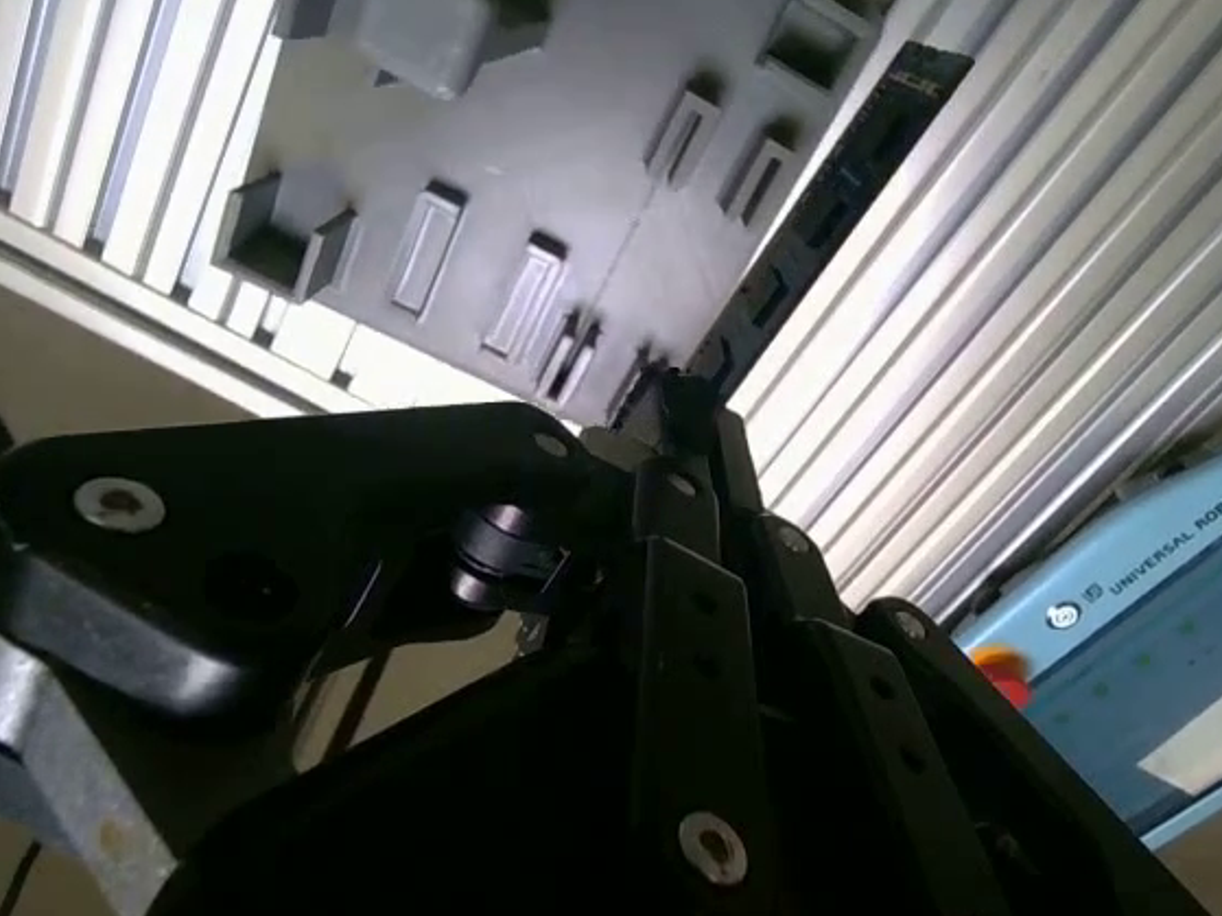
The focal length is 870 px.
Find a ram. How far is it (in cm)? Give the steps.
Position in the image: (838, 189)
Opposite edges: (705, 375), (941, 51)
Size in pixels = √((941 − 705)² + (375 − 51)²) = 401 px
Actual size ≈ 6.6 cm
Distance = focal length × actual size ÷ size in pixels = 870 × 6.6 ÷ 401 = 14.3 cm
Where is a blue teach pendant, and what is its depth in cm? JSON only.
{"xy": [1183, 648], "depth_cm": 44.0}
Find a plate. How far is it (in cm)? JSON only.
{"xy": [551, 99], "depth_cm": 34.6}
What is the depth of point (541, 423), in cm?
11.5
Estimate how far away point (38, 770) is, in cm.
6.9
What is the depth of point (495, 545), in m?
0.106
